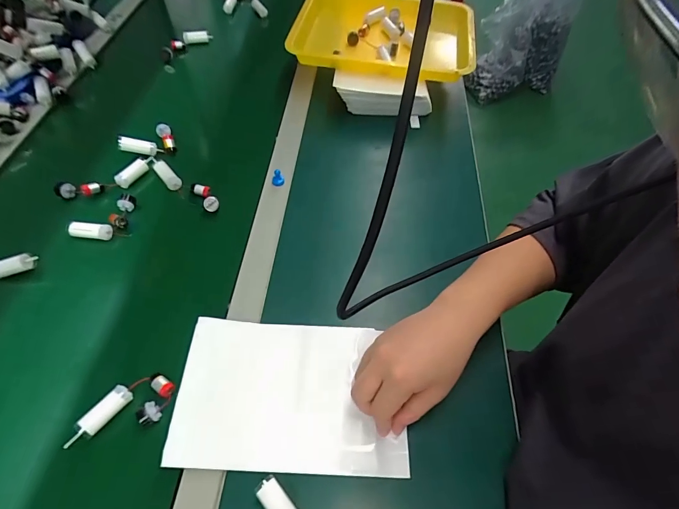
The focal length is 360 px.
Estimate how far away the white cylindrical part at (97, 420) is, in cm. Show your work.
Edge pixels: (63, 448), (128, 389)
Actual size ≈ 8.8 cm
Size in pixels = sqrt((128 - 63)^2 + (448 - 389)^2) = 88 px
Depth = focal length * actual size / size in pixels = 360 * 8.8 / 88 = 36.0 cm
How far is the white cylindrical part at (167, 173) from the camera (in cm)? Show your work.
Edge pixels: (154, 159), (178, 189)
Actual size ≈ 5.9 cm
Size in pixels = sqrt((178 - 154)^2 + (189 - 159)^2) = 38 px
Depth = focal length * actual size / size in pixels = 360 * 5.9 / 38 = 55.9 cm
